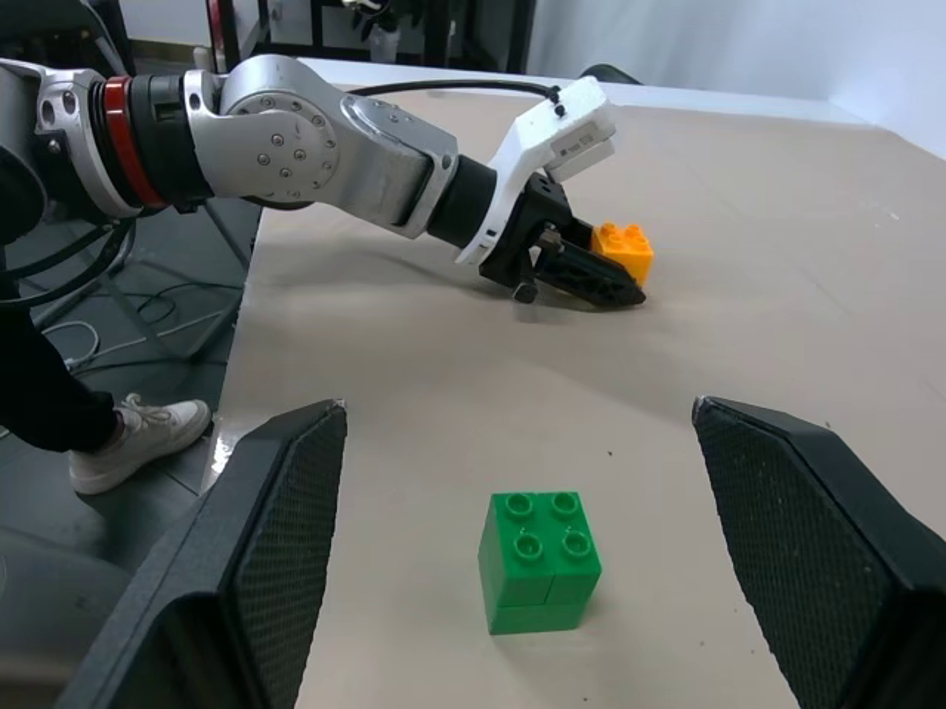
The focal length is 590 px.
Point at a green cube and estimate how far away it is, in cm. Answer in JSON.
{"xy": [540, 562], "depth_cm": 17.9}
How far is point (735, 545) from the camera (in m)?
0.089
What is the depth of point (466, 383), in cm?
29.1
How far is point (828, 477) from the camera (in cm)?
6.9
